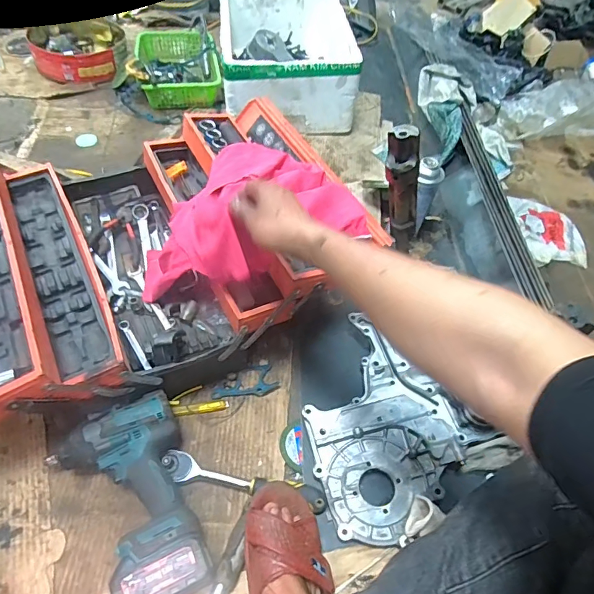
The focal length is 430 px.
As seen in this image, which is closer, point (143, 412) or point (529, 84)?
point (143, 412)

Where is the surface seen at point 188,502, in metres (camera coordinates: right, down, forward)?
(-0.156, 0.295, 0.601)

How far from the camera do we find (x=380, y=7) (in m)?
1.624

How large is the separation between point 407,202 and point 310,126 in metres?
0.540

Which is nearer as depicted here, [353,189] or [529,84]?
[353,189]

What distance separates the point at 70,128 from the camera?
1.111 m

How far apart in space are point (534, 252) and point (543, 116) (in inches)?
22.40

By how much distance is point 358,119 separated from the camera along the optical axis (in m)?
1.198

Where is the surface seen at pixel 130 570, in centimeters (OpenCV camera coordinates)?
(-19.4, 31.8, 47.9)

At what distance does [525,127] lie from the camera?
127.9 centimetres

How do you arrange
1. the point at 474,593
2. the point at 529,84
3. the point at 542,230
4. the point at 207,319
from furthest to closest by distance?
the point at 529,84, the point at 542,230, the point at 207,319, the point at 474,593

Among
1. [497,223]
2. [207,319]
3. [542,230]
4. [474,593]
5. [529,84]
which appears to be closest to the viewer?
[474,593]

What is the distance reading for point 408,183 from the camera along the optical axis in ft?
2.112

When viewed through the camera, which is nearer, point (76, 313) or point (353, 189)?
point (76, 313)

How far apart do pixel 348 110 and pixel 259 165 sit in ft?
1.440

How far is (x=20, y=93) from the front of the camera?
1165mm

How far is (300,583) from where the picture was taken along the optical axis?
48.3 centimetres

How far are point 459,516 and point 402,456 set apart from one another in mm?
196

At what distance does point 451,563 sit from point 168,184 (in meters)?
0.733

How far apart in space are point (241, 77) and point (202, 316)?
0.576 meters

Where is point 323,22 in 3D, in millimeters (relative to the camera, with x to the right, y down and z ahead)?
(67, -703, 1167)

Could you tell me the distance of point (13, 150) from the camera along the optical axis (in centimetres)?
104.2

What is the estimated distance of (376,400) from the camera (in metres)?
0.663
